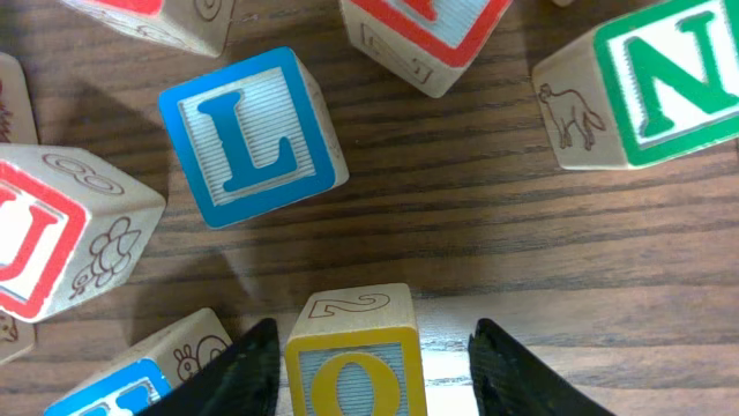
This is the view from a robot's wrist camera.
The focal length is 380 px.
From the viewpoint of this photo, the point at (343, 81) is 10.5 cm away.
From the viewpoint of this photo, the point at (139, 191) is 10.1 cm away.
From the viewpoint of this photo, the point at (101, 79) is 10.6 cm away.
